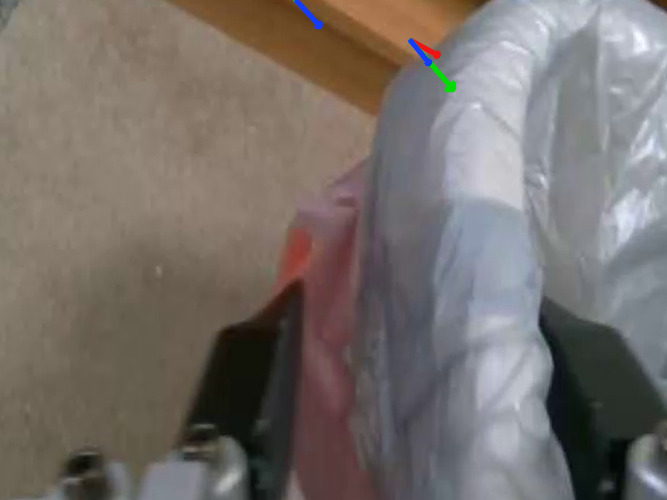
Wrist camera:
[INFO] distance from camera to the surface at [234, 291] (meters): 0.386
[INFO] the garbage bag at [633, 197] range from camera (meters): 0.128
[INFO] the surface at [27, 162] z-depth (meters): 0.367
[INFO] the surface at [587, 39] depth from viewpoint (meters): 0.105
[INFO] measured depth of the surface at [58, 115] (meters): 0.388
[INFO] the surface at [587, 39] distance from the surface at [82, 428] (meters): 0.302
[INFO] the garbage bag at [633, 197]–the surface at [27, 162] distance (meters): 0.354
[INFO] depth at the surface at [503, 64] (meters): 0.097
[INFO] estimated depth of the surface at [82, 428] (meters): 0.319
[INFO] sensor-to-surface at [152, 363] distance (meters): 0.348
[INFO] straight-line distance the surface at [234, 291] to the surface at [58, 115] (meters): 0.144
